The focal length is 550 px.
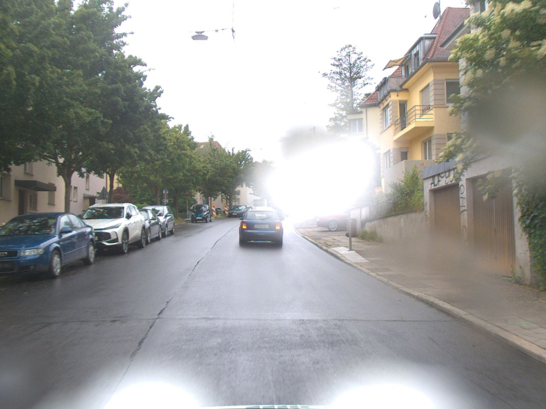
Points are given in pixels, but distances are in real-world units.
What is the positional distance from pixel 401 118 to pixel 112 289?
32516 millimetres

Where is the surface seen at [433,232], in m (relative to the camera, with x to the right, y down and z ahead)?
(4.68, 0.78, 16.20)

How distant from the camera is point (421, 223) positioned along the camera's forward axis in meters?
17.2

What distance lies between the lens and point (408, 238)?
18404 mm

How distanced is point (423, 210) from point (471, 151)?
722cm

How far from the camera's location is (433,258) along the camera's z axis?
52.9 ft

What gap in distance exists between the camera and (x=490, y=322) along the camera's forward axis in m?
7.12

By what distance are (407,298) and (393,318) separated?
76.2 inches

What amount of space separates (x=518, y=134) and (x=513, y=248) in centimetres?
240

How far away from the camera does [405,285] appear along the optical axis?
10974 mm

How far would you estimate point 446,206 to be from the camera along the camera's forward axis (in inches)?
609

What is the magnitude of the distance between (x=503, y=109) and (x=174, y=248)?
526 inches

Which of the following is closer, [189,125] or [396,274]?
[396,274]

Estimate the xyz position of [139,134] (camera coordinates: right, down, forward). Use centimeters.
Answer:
(-568, -286, 2326)

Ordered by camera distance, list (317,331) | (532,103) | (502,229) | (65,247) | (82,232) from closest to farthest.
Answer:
(317,331) < (532,103) < (502,229) < (65,247) < (82,232)

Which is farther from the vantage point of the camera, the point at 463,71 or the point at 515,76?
the point at 463,71

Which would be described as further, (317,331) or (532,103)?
(532,103)

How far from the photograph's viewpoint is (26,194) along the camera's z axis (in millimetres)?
26467

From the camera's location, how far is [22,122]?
1613 centimetres

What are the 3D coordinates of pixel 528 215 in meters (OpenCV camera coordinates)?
(4.82, 0.21, 10.52)

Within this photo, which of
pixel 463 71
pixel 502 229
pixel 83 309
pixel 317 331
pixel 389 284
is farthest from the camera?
pixel 502 229

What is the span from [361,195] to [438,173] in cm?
2055

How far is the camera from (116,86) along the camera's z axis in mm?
22514
